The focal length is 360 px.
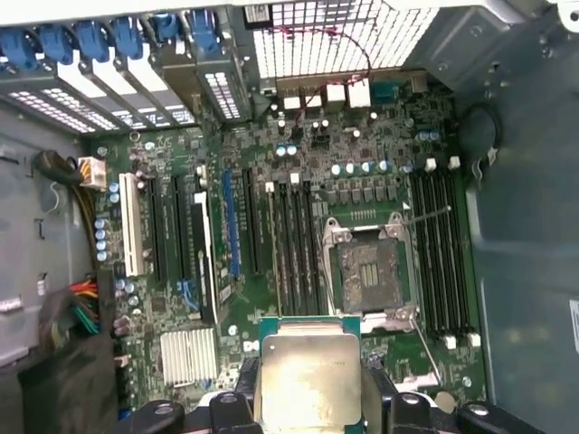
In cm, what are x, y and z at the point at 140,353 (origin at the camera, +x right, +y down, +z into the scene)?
(-12.5, 11.1, 30.2)

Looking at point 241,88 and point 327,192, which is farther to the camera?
point 327,192

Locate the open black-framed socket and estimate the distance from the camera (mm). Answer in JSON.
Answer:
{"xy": [369, 277], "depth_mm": 304}

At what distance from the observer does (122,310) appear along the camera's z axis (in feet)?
0.992

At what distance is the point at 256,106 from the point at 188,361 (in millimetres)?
219

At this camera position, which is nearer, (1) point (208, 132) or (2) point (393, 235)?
(1) point (208, 132)

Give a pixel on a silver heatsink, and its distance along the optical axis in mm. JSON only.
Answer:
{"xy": [187, 353], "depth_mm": 295}

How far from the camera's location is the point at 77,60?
200 mm

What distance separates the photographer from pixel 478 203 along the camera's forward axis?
29.8 cm

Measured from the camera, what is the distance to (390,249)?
305mm

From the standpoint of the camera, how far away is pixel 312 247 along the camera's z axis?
11.99 inches

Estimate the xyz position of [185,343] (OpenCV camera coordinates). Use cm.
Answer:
(-8.5, 10.0, 29.5)

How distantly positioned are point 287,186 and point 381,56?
0.120m

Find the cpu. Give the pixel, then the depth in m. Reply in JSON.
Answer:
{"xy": [308, 372], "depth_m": 0.151}

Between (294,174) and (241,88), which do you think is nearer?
(241,88)

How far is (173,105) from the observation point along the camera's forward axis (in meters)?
0.262

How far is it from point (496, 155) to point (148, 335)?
0.312 metres

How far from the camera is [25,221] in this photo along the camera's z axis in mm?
236

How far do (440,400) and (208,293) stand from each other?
0.215 metres

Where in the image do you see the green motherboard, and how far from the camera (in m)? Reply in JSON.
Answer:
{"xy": [270, 153], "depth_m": 0.310}

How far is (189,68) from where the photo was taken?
206mm
